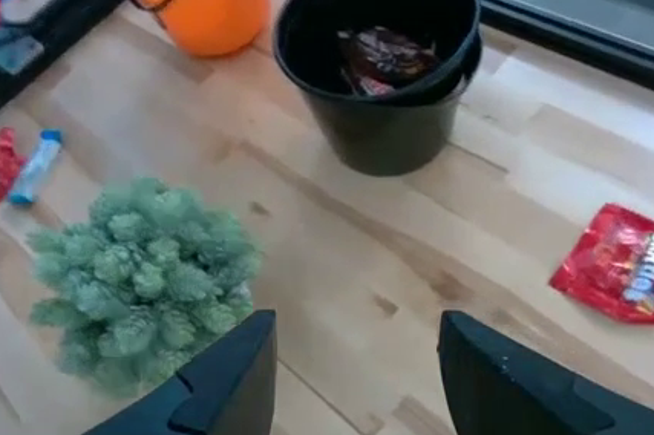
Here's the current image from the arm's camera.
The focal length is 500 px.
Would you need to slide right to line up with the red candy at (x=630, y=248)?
yep
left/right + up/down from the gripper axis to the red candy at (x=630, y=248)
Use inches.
right by 7.8 in, then down by 2.4 in
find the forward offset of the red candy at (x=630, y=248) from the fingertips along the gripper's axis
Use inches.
8.8 in
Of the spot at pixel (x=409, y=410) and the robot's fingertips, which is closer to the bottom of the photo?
the spot at pixel (x=409, y=410)
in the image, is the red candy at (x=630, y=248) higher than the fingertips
yep
